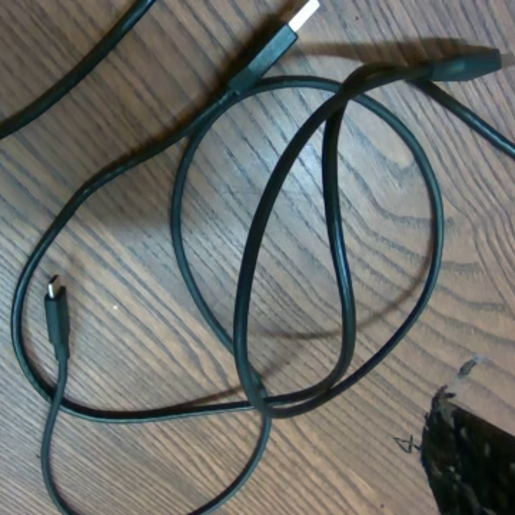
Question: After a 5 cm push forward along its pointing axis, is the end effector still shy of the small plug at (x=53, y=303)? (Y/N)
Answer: Y

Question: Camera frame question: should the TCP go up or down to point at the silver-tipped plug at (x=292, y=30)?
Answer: up

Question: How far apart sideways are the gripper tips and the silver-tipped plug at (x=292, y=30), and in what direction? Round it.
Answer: 3 cm right

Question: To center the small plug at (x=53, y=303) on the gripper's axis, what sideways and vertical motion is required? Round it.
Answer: 6 cm left, then 3 cm down

